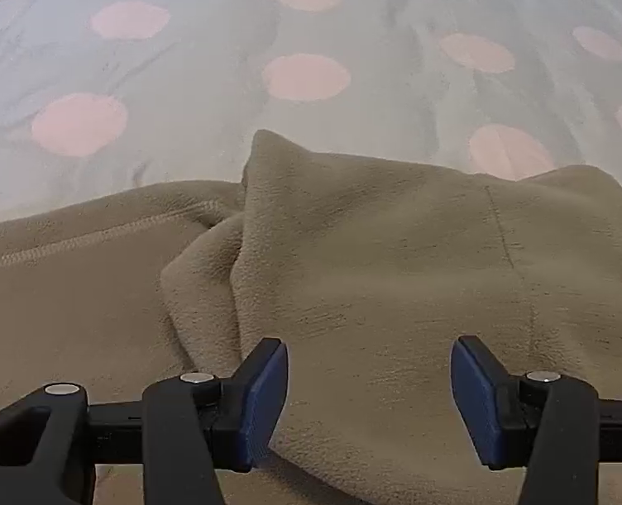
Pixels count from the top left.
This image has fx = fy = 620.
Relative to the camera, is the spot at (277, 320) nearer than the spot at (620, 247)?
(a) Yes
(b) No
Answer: a
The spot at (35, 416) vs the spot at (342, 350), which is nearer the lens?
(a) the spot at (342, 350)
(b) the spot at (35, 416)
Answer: b
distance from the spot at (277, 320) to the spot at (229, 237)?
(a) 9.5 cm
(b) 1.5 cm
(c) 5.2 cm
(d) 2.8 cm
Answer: c
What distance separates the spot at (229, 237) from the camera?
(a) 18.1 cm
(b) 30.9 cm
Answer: b
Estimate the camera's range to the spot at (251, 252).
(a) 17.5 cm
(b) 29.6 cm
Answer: b
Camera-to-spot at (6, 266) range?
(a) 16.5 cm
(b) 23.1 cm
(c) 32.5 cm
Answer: c
